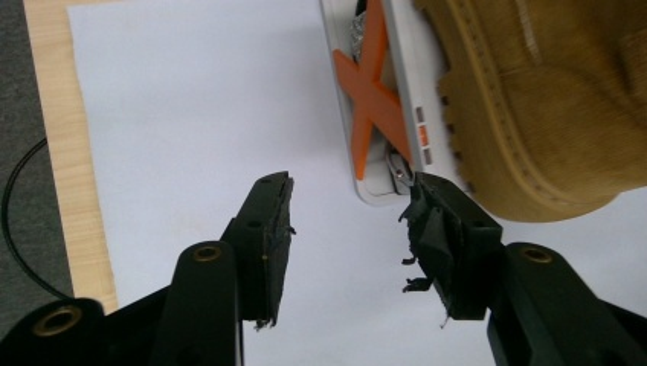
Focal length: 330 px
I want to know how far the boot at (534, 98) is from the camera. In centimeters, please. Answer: 17.0 centimeters.
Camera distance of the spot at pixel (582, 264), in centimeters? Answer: 41.7 centimeters.
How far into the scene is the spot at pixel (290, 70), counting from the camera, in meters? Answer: 0.369 meters.
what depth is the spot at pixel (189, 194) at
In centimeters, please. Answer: 34.7 centimeters.
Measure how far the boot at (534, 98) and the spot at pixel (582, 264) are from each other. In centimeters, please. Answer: 36.1 centimeters.
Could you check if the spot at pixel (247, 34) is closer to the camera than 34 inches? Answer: Yes.
